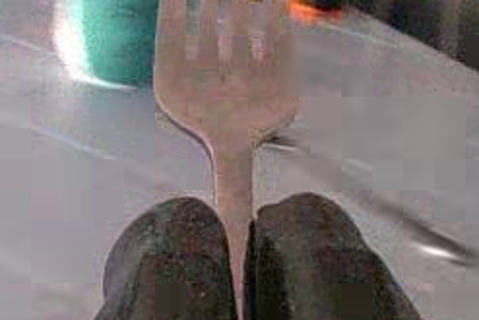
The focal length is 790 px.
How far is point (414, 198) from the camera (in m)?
0.413
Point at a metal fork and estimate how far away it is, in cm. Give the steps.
Position in the image: (225, 88)
Endpoints: (154, 86), (293, 74)
Span in pixels = √((293 - 154)² + (86 - 74)²) = 140 px
True span ≈ 2.4 cm
Depth = focal length · true span / span in pixels = 790 · 2.4 / 140 = 13.5 cm
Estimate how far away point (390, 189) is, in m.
0.419
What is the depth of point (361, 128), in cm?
50.0
